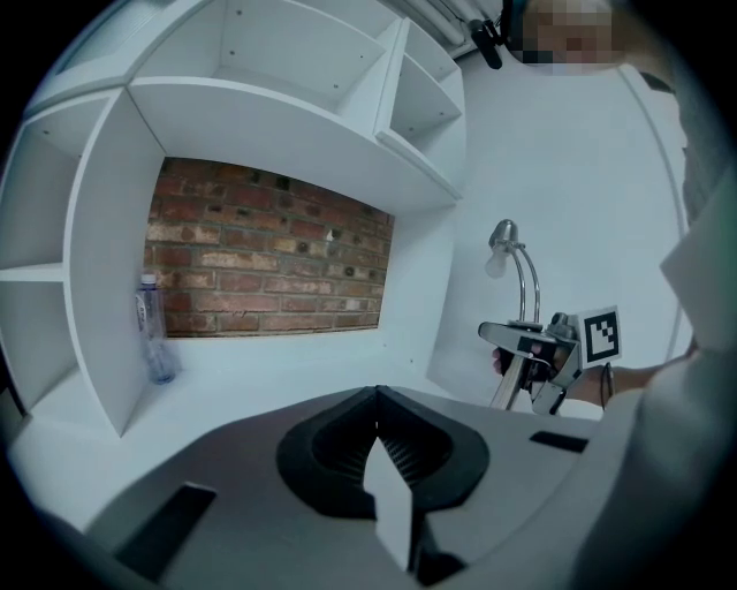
Of the spot at (491, 178) and the spot at (261, 240), the one with the larger depth is the spot at (491, 178).
Comparing the spot at (477, 356) and the spot at (317, 375), the more distant object is the spot at (477, 356).
Comparing the spot at (291, 387) with the spot at (433, 171), the object at greater depth is the spot at (291, 387).
The image puts the spot at (441, 324) at a depth of 789 mm.
The distance of the spot at (291, 387) from the spot at (433, 171) is about 589 mm.
